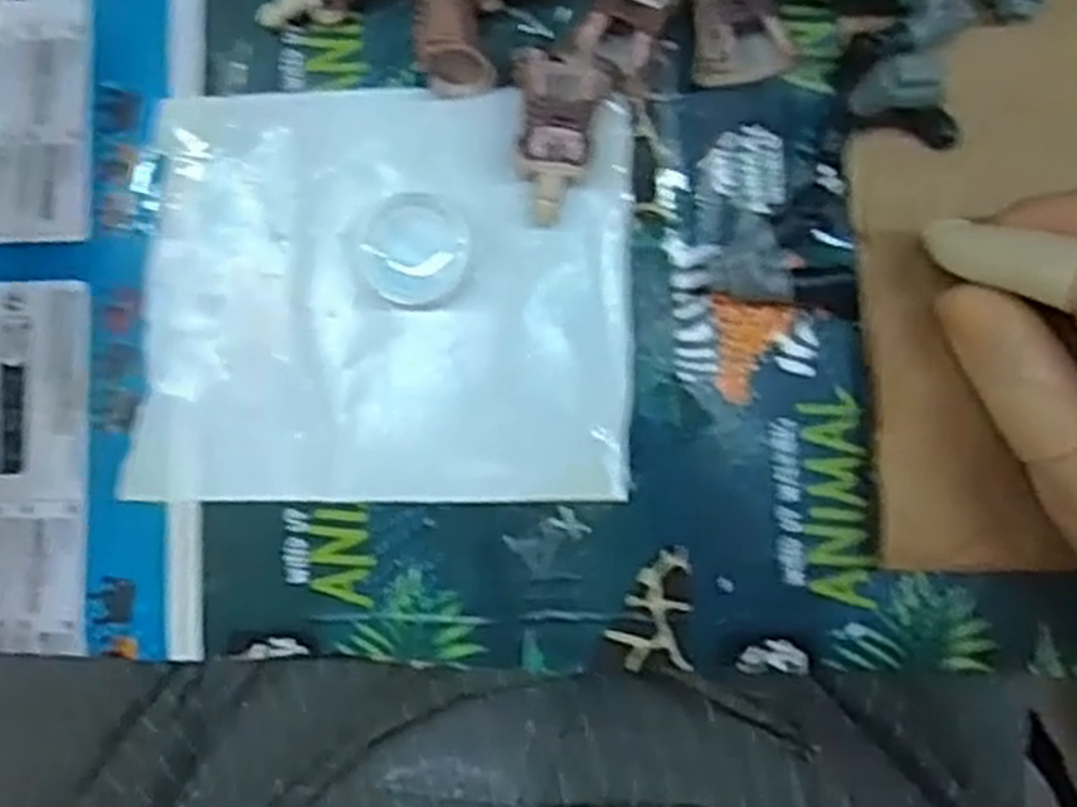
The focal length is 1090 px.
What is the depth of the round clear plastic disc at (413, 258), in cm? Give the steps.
Edge pixels: (354, 251), (472, 251)
True size ~ 3.5 cm
Apparent size = 472 - 354 = 118 px
Depth = focal length * true size / apparent size = 1090 * 3.5 / 118 = 32.3 cm
